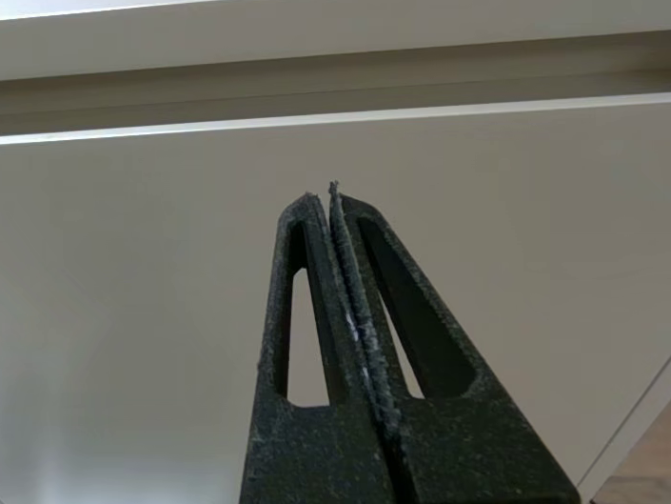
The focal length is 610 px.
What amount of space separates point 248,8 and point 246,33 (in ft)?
0.038

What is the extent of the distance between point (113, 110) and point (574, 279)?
10.32 inches

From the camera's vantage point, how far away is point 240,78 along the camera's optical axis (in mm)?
291

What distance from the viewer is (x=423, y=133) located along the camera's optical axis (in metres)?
0.274

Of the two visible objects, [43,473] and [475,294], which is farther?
[43,473]

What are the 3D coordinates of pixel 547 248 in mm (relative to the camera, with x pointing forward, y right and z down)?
(336, 108, -2)

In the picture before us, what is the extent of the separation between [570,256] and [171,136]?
21.6 cm

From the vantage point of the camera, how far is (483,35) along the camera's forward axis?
273mm

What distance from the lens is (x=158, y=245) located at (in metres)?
0.320

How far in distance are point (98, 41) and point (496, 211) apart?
20.3 centimetres

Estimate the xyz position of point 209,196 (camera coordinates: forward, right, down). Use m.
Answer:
(0.295, -0.062, -0.027)

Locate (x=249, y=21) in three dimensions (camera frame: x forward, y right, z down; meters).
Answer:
(0.257, -0.037, -0.098)

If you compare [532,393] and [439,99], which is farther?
[532,393]

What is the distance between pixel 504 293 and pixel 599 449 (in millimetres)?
241

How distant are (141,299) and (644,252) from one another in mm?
277

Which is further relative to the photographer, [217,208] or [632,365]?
[632,365]

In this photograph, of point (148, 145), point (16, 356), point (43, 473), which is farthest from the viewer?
point (43, 473)

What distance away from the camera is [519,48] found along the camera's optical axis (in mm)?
295

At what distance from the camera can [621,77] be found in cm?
31.1

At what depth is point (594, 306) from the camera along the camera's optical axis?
377 millimetres

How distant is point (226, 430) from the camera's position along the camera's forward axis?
0.485 meters

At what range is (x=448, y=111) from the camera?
270mm

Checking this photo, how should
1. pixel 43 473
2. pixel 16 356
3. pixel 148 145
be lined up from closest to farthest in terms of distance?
pixel 148 145 < pixel 16 356 < pixel 43 473
